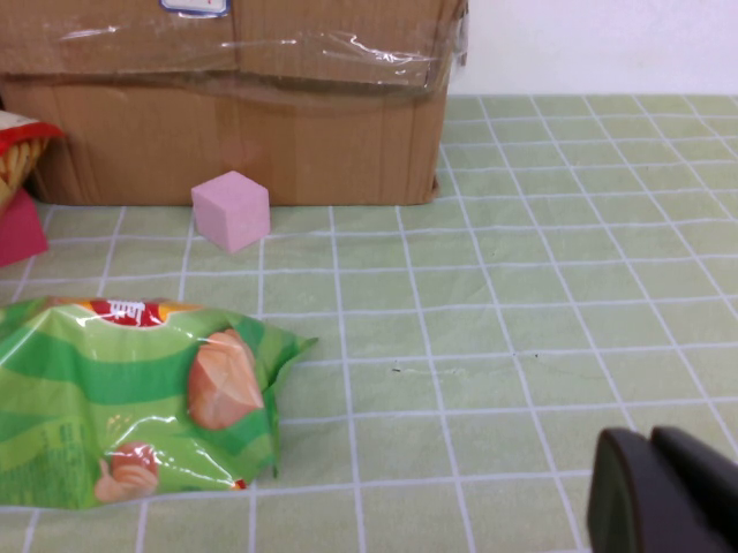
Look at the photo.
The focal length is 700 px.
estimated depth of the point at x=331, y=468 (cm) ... 35
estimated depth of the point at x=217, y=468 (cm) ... 32
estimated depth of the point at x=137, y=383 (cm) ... 30
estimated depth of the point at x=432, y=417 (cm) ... 37
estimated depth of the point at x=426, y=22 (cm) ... 42
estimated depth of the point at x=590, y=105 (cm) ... 65
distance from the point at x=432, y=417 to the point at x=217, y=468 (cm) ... 12
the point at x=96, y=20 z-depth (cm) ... 40
